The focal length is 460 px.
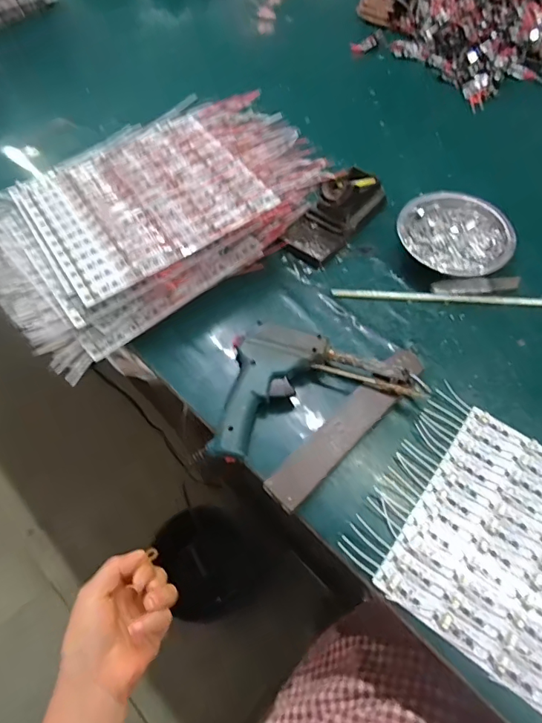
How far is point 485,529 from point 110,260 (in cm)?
43.2

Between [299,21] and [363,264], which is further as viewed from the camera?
[299,21]

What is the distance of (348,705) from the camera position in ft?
1.461

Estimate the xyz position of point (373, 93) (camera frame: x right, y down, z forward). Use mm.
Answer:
(165, -431, 741)

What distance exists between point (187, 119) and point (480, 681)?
640 millimetres

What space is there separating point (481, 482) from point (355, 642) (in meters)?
0.228

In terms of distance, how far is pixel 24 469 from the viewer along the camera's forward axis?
3.869 feet

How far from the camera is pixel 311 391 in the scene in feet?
1.563

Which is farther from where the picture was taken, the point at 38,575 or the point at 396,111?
the point at 38,575

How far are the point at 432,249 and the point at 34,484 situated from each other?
110.2 cm

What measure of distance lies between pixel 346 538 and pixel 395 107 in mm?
650

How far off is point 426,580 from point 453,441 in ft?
0.422

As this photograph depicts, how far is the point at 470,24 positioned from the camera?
75.4cm

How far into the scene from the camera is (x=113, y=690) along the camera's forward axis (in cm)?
36.7

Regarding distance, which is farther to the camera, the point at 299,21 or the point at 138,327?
the point at 299,21

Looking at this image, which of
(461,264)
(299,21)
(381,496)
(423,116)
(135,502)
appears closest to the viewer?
(381,496)

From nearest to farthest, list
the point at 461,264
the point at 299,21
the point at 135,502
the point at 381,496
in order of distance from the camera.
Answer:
the point at 381,496 < the point at 461,264 < the point at 299,21 < the point at 135,502

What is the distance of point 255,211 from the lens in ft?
1.622

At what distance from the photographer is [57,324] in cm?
47.5

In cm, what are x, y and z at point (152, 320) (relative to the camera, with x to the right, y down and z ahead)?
(-12.8, -4.5, 49.8)

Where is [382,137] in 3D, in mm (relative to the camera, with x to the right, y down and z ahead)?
(172, -345, 711)

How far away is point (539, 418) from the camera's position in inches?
18.09

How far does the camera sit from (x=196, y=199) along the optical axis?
1.653ft
